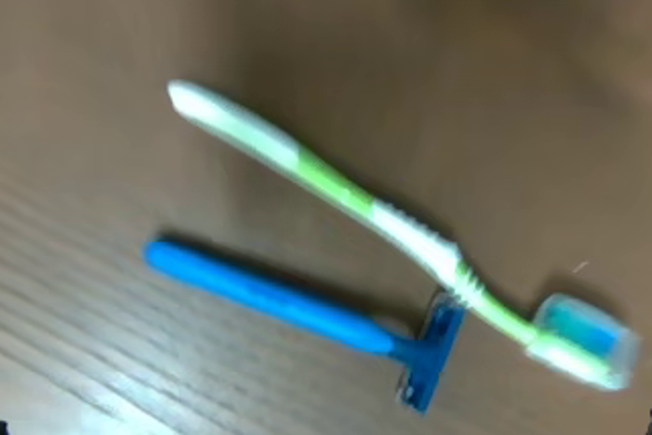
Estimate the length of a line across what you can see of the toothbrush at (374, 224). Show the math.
Actual size ≈ 19.1 cm
Endpoints: (175, 108), (628, 372)
Size in the image = √((628 - 175)² + (372 - 108)²) = 524 px
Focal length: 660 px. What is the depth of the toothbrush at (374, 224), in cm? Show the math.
Depth = focal length × actual size / size in the image = 660 × 19.1 / 524 = 24.1 cm
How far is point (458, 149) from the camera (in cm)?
24.6
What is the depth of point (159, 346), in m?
0.241
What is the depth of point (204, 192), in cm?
24.0
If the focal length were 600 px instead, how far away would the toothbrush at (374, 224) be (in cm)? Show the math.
Depth = focal length × actual size / size in the image = 600 × 19.1 / 524 = 21.9 cm
